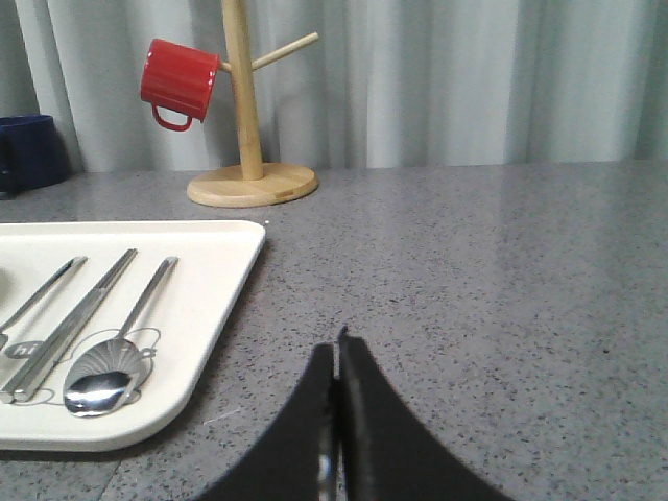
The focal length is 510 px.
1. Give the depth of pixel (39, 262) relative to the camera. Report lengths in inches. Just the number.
16.8
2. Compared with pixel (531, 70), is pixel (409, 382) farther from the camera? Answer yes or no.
No
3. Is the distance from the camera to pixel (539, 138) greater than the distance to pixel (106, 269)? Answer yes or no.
Yes
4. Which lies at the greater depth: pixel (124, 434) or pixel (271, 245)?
pixel (271, 245)
